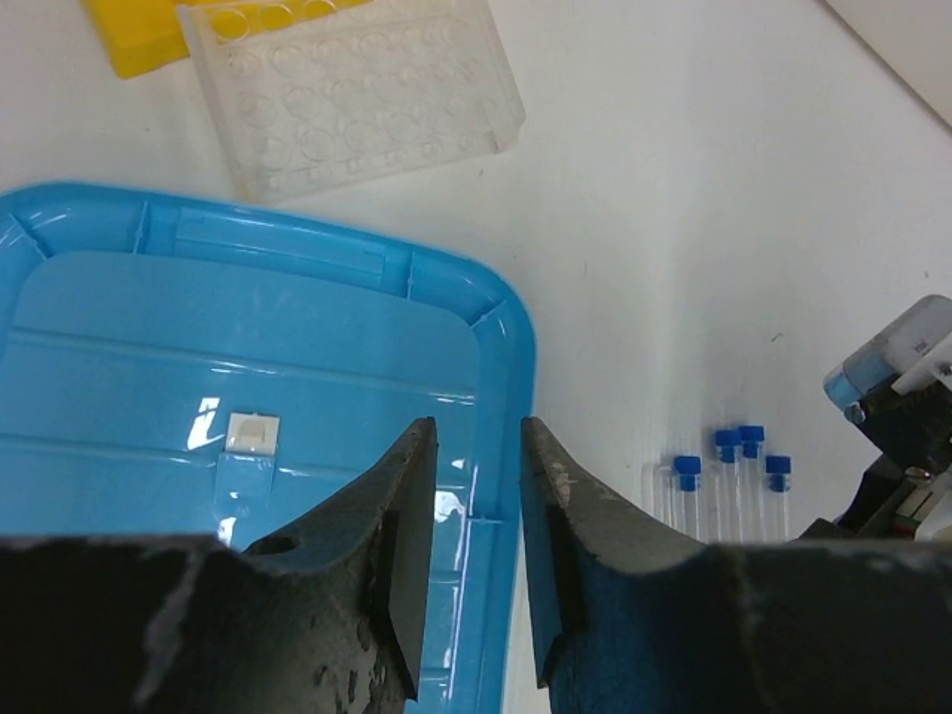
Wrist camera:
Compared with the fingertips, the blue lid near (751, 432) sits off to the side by 14.5 cm to the right.
